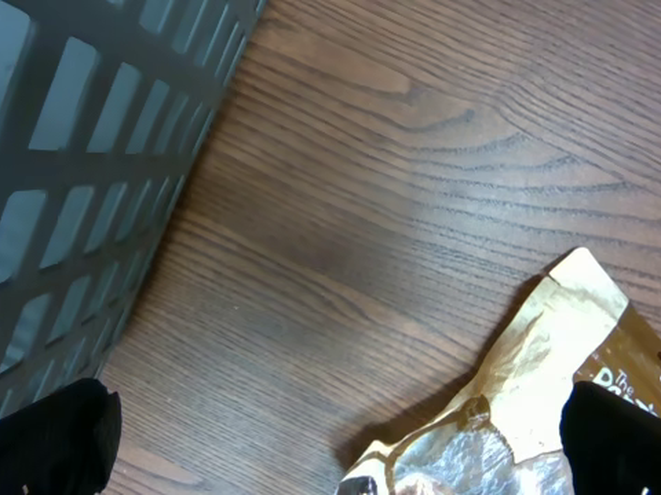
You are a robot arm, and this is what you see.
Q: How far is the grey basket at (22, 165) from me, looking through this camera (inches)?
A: 3.8 inches
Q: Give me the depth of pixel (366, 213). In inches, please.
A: 10.4 inches
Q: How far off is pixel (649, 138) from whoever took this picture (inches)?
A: 9.8 inches
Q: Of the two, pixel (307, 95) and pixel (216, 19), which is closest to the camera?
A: pixel (216, 19)
